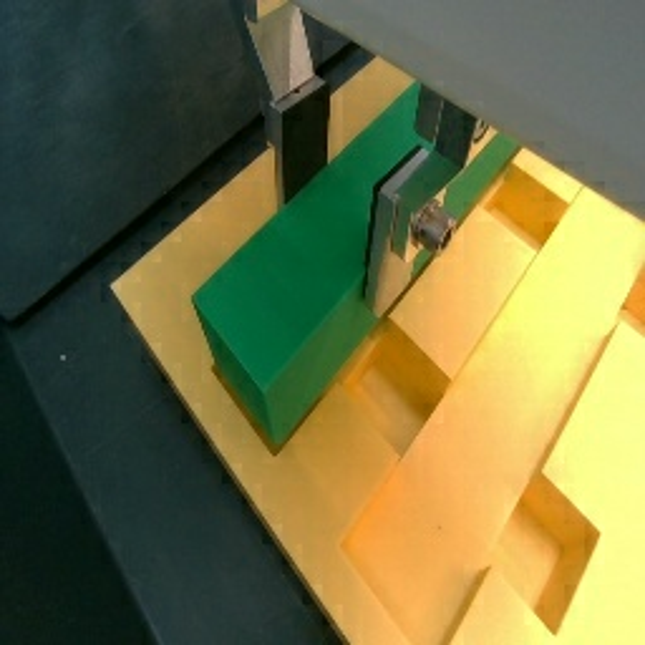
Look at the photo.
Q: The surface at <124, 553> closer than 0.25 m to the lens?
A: yes
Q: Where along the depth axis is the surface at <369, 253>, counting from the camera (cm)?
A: about 12.6 cm
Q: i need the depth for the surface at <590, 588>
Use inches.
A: about 5.1 in
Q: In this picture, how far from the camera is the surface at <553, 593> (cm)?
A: about 14.1 cm
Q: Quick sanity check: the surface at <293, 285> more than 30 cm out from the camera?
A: no
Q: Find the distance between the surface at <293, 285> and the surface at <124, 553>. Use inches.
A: about 5.2 in
